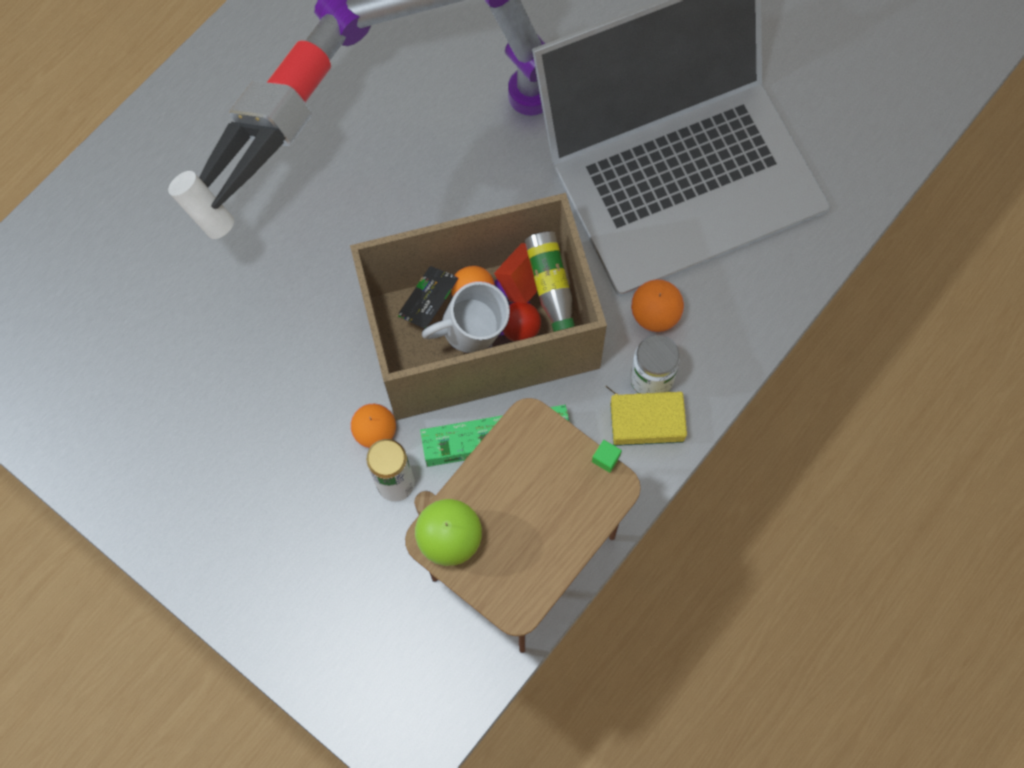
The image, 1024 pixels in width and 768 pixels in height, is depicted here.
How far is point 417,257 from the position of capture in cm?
189.5

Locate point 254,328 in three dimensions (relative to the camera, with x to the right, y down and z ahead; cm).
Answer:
(-37.2, -8.0, 197.0)

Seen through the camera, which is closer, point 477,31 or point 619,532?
point 619,532

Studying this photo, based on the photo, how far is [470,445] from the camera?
6.137 ft

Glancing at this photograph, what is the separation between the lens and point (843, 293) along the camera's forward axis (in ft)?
9.079

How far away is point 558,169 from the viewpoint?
2.034 metres

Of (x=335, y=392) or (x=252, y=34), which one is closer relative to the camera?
(x=335, y=392)

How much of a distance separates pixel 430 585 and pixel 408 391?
265 millimetres

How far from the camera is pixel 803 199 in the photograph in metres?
2.014

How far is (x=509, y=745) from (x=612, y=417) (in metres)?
0.865

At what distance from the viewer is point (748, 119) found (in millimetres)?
2056

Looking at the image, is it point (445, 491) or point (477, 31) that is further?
point (477, 31)

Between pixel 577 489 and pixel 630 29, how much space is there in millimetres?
691

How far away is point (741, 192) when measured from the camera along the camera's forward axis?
6.622 feet

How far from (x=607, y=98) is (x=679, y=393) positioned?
1.465 ft

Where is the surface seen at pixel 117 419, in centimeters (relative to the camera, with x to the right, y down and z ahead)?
(-55.7, 5.0, 192.8)

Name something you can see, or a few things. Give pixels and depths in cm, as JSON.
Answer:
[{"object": "bottle", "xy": [551, 279], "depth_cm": 183.0}, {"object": "sponge", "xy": [648, 418], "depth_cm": 188.3}]

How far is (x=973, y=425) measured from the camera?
2674 mm
